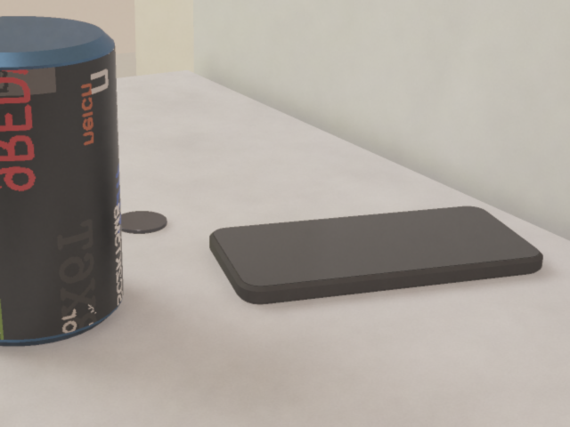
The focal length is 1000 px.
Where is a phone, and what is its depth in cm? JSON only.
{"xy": [369, 253], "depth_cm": 43.9}
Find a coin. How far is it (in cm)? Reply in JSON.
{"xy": [142, 221], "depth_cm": 48.3}
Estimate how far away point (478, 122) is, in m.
0.54
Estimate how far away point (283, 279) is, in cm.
41.2
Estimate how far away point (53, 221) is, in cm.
35.4
